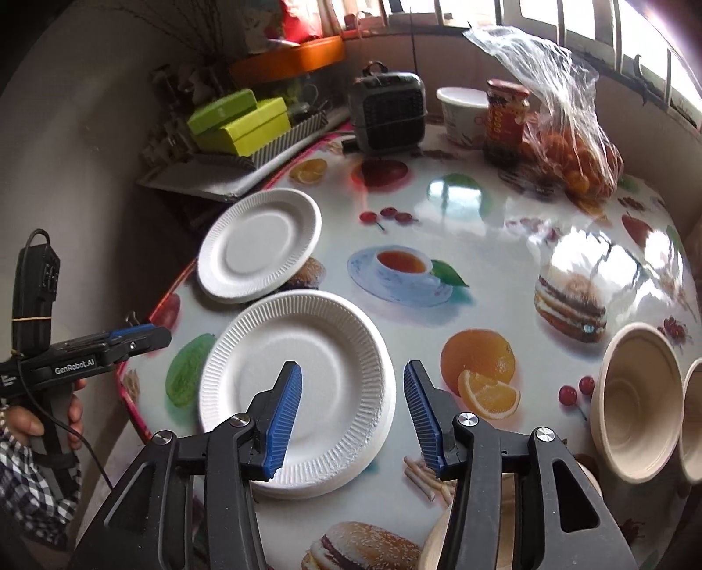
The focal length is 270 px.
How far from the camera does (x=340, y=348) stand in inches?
8.42

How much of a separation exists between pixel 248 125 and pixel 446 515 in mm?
646

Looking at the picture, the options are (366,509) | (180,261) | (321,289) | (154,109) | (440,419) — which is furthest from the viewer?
(180,261)

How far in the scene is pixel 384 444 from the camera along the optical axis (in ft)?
0.588

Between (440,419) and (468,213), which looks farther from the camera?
(468,213)

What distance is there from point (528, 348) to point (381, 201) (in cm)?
24.0

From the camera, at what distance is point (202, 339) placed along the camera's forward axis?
268 millimetres

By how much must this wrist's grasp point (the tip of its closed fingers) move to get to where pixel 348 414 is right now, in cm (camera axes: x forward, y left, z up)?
(5.7, 0.3, -4.9)

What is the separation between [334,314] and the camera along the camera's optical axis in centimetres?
22.2

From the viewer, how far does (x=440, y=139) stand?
40.5 centimetres

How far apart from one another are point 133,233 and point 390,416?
1.155m

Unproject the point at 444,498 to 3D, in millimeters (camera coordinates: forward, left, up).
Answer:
(147, -68, -144)

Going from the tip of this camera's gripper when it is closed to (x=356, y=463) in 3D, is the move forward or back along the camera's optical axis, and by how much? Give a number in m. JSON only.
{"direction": "forward", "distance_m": 0.023}

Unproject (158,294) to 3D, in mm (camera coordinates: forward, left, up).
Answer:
(1004, 873, 17)

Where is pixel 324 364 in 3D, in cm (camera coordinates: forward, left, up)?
(21.4, 2.1, -5.4)

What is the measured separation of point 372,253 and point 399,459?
200 millimetres

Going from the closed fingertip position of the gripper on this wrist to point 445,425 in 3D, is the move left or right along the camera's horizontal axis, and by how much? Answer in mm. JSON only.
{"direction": "right", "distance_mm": 29}

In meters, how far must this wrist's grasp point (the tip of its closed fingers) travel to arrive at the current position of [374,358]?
0.066

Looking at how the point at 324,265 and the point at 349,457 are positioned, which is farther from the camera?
the point at 324,265

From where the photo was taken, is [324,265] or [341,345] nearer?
[341,345]

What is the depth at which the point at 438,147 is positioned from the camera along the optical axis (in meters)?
0.388

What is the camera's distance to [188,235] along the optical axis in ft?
3.403

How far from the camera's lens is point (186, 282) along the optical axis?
0.326m

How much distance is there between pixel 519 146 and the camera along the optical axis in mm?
302

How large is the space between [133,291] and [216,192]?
32.14 inches

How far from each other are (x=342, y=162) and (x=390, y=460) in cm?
41.4

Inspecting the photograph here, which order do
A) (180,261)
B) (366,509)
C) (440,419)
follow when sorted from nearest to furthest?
(440,419) < (366,509) < (180,261)
